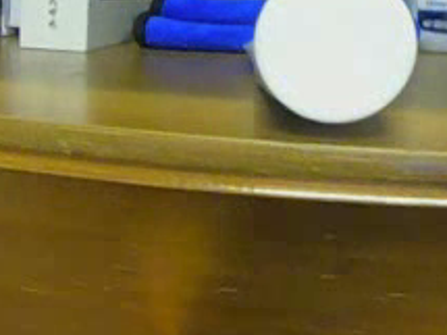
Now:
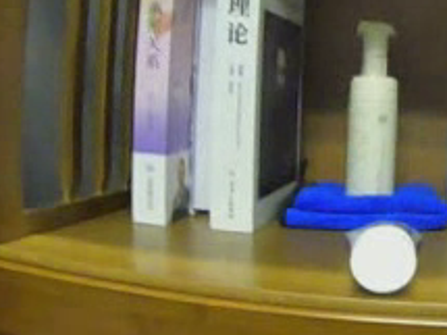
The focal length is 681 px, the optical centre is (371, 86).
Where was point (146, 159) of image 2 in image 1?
out of view
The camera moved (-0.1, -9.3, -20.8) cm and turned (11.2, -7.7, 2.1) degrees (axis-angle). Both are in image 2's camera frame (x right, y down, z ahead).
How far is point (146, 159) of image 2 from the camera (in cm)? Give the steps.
Same point in image 1: out of view, so can't triangulate
Depth ≈ 56.5 cm
